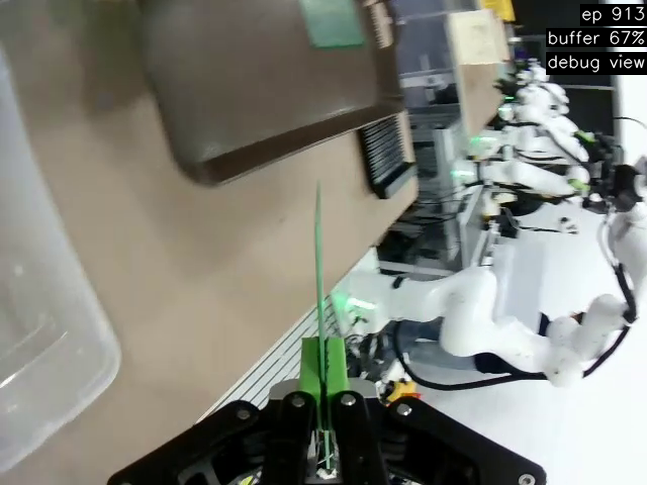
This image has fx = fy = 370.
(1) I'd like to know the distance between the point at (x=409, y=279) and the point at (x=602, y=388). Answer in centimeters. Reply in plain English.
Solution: Just about 173.0 centimeters.
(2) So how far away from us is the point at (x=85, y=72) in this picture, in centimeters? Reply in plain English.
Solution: Roughly 30.2 centimeters from the viewpoint.
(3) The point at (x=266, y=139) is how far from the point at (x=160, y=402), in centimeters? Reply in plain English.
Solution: Around 36.2 centimeters, point to point.
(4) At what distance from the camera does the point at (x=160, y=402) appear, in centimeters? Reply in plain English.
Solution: The depth is 42.4 centimeters.
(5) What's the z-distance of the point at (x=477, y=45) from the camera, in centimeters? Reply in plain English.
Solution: Estimated at 145.3 centimeters.
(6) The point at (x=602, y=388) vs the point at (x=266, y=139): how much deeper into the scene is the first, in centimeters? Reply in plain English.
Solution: Just about 126.6 centimeters.
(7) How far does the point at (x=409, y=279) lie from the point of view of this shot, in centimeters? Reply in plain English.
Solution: The point at (x=409, y=279) sits about 98.2 centimeters away.
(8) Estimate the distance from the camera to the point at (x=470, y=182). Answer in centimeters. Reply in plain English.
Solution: About 185.2 centimeters from the camera.
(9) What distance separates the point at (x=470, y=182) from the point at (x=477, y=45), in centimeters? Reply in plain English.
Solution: Around 73.3 centimeters, point to point.
